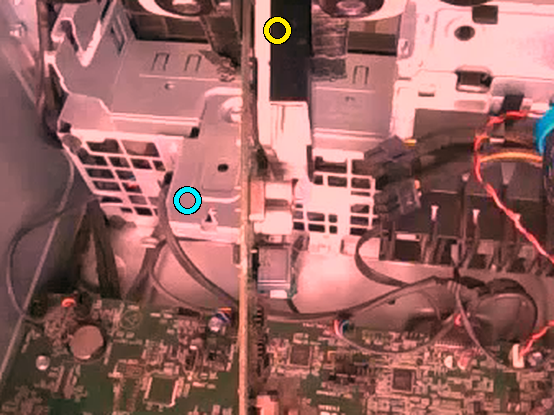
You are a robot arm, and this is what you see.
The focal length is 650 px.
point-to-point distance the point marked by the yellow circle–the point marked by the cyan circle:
25.2 cm
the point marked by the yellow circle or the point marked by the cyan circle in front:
The point marked by the yellow circle
